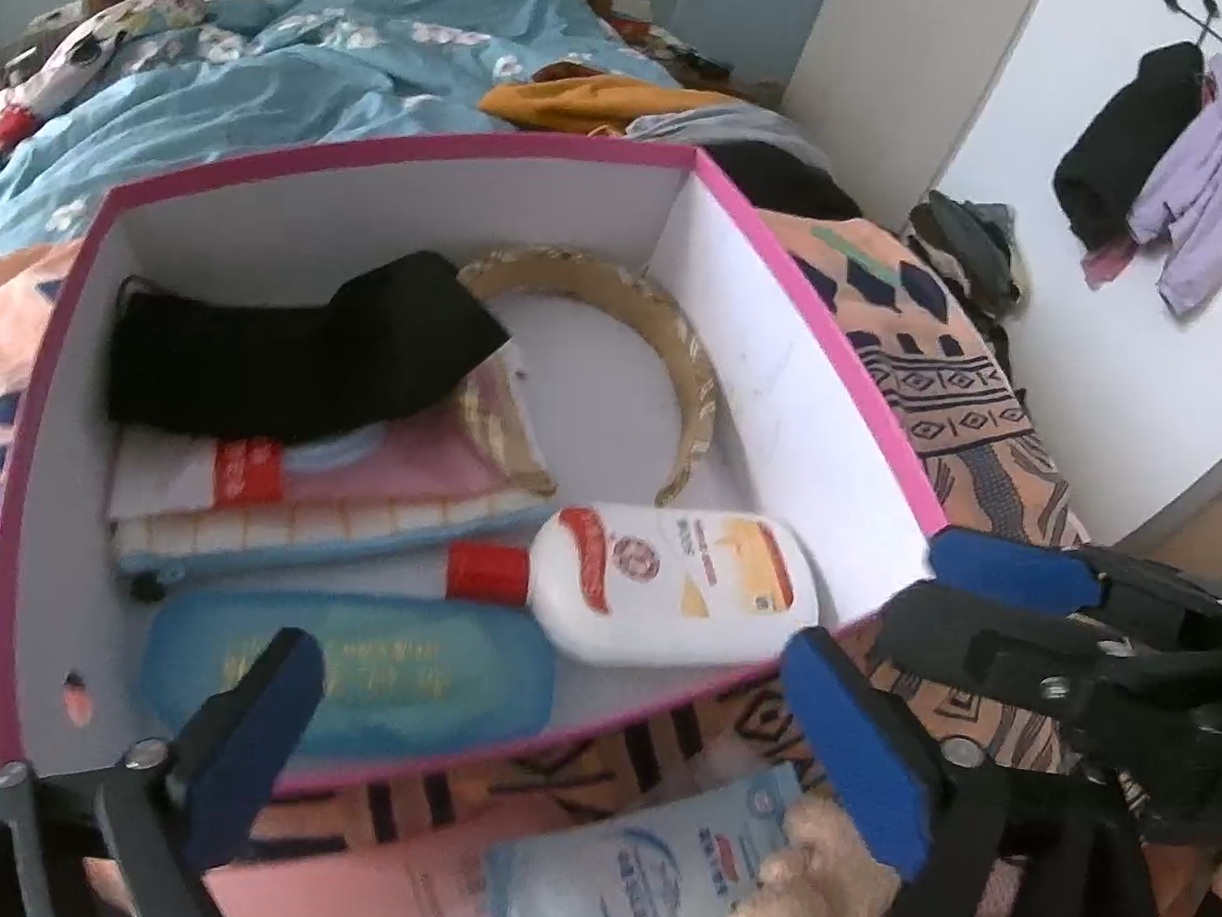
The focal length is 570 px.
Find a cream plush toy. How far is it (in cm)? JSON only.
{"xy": [780, 912], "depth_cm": 12.9}
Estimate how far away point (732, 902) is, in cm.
15.6
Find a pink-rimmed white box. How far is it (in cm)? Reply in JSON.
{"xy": [772, 338], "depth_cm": 23.9}
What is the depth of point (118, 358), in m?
0.17
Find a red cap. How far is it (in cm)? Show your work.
Location: (488, 573)
Edges: (447, 570), (528, 577)
Size in pixels = √((528 − 447)² + (577 − 570)²) = 81 px
Actual size ≈ 3.0 cm
Depth = focal length × actual size / size in pixels = 570 × 3.0 / 81 = 21.1 cm
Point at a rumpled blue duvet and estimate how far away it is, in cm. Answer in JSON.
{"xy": [311, 69], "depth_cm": 67.1}
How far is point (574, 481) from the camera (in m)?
0.27
